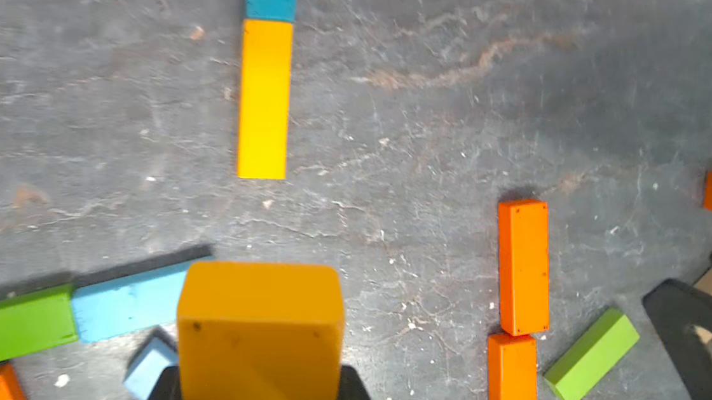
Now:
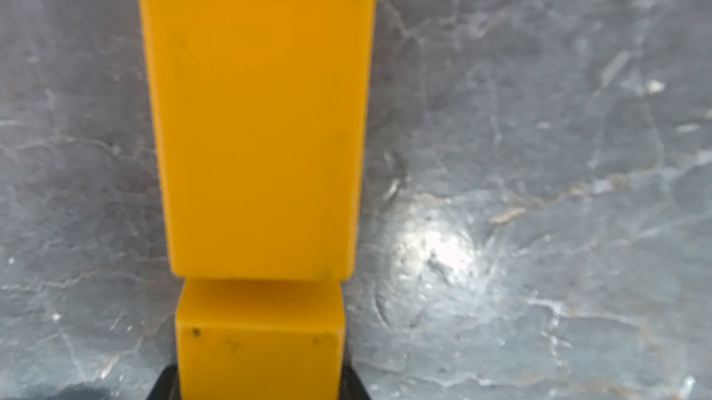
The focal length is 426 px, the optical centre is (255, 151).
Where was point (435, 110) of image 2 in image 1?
[301, 141]
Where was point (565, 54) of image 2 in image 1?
[329, 129]
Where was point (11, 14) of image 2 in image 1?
[197, 111]
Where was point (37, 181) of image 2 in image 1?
[192, 159]
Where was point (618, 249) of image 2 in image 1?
[352, 183]
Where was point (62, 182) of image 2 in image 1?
[199, 160]
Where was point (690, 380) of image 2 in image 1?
[382, 231]
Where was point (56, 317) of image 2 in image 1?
[185, 211]
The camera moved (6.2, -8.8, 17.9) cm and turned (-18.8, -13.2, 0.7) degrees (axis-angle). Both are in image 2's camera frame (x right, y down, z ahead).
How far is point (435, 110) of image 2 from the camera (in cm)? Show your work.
In image 1: (301, 141)
Lens distortion: small
With the camera's turn undone = (301, 141) rotated by (18.8, 13.2, -0.7) degrees = (411, -12)
Parallax in y = -12 - 110 = -122 px
Pixels from centre = -12 - 151 = -163 px
Depth = (focal length × move down - pixels from centre × move ahead) / parallax = (426 × (-8.8) - (-163) × 17.9) / (-122) = (-3748.8 - (-2917.7)) / (-122) = -831.1 / (-122) = 6.8 cm
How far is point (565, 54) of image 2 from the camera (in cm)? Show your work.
In image 1: (329, 129)
Lens distortion: small
With the camera's turn undone = (329, 129) rotated by (18.8, 13.2, -0.7) degrees = (447, -29)
Parallax in x = 447 - 565 = -118 px
Pixels from centre = 447 - 255 = 192 px
Depth = (focal length × move right - pixels from centre × move ahead) / parallax = (426 × 6.2 - 192 × 17.9) / (-118) = (2641.2 - 3436.8) / (-118) = -795.6 / (-118) = 6.7 cm
